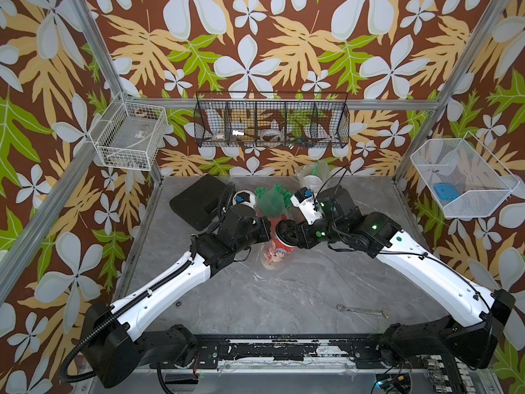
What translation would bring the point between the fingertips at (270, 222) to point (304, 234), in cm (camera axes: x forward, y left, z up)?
-16.0, -7.9, -1.6
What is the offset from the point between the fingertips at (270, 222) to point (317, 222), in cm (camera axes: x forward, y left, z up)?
-15.6, -11.3, 1.3
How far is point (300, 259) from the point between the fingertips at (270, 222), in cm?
26.9
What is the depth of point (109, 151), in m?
0.76
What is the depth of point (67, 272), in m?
0.69
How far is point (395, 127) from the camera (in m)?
1.05
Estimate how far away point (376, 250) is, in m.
0.49
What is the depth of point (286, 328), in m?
0.81
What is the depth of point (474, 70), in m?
0.82
